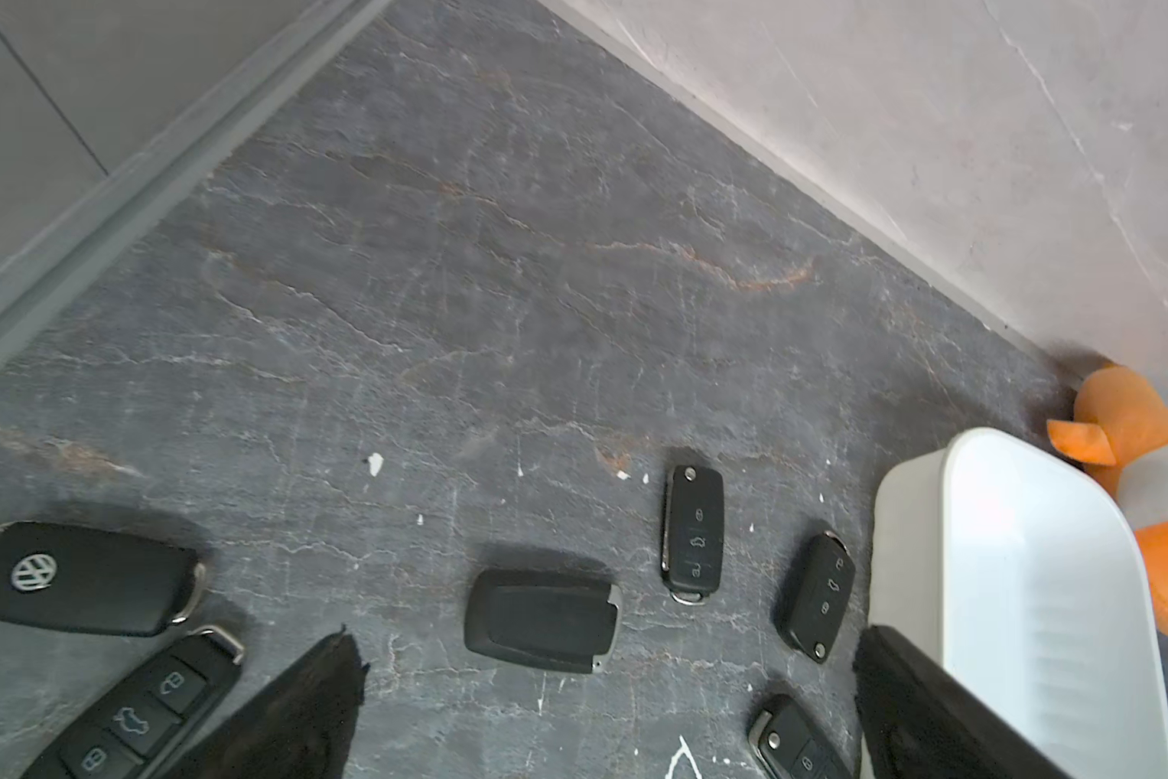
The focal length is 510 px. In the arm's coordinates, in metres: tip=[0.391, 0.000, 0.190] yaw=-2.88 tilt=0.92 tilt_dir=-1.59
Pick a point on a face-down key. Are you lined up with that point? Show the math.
Face-down key: at (543, 620)
Going straight down, the gripper lands at: (487, 630)
Gap right in the picture ~ 0.026 m
Gap up in the picture ~ 0.003 m
Picture right, in the arm's axes = (cos(yaw), sin(yaw)) = (cos(-2.88), sin(-2.88)) = (-0.966, -0.259)
Picture up, in the arm's axes = (-sin(yaw), cos(yaw)) = (0.259, -0.966)
Move = gap right * picture right + gap up * picture up = 0.026 * (-0.966, -0.259) + 0.003 * (0.259, -0.966) = (-0.024, -0.010) m
Goal = tip + move = (0.391, 0.000) + (-0.024, -0.010) = (0.367, -0.010) m
Length of the move = sqrt((-0.024)**2 + (-0.010)**2) = 0.026 m
Lined up (within 0.02 m)? 0.026 >= 0.02, so no
